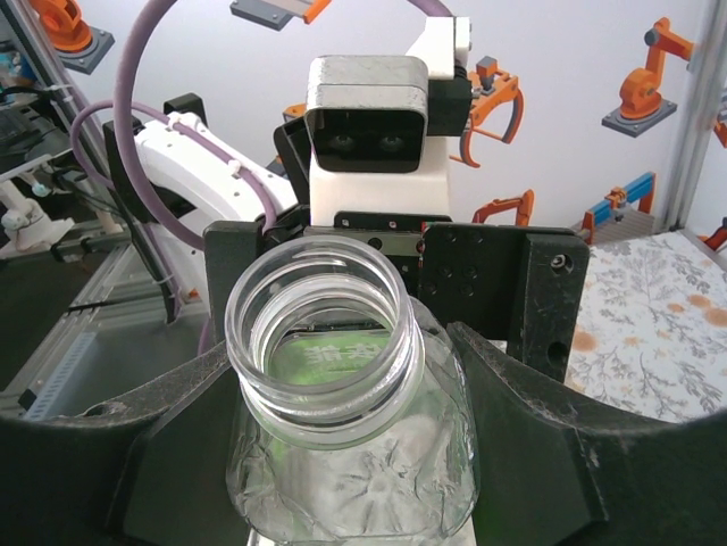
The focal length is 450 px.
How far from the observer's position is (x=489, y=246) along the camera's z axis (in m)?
0.167

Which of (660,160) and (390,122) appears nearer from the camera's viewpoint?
(390,122)

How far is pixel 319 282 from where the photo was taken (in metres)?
0.116

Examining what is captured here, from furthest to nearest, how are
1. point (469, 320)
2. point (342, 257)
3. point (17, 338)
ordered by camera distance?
point (17, 338), point (469, 320), point (342, 257)

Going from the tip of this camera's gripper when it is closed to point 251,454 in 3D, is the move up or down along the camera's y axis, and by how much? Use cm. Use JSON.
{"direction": "down", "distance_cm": 2.4}

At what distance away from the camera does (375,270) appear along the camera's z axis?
4.43 inches

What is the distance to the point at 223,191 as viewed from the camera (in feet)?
1.175

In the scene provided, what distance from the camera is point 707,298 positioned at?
69.3 cm

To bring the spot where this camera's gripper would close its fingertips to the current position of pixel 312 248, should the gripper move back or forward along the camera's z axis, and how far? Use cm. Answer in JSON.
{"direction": "back", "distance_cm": 3.5}

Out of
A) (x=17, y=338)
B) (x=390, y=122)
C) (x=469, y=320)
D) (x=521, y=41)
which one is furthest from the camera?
(x=17, y=338)

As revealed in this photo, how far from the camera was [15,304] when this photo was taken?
1.101 meters

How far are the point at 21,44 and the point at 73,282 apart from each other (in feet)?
2.149

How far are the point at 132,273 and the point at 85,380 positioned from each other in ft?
1.141

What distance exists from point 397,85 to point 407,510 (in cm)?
12.4

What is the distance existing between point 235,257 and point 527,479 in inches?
4.98

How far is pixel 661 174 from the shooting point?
0.842 m

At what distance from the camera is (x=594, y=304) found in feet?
2.389

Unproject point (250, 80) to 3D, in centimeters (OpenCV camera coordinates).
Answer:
(-18.6, -30.8, 71.8)

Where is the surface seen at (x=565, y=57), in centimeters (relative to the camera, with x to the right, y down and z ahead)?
(32.0, -34.3, 71.1)

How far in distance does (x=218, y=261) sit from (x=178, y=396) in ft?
0.312

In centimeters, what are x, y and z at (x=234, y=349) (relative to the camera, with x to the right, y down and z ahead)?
(-3.0, 1.8, 10.1)

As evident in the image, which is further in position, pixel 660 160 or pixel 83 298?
pixel 83 298

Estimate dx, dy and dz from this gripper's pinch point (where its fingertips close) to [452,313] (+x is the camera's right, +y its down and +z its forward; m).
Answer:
(0.036, -0.003, 0.027)

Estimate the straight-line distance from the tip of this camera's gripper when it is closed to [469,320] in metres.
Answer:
0.049

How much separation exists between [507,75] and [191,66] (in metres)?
0.508

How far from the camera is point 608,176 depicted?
2.756ft
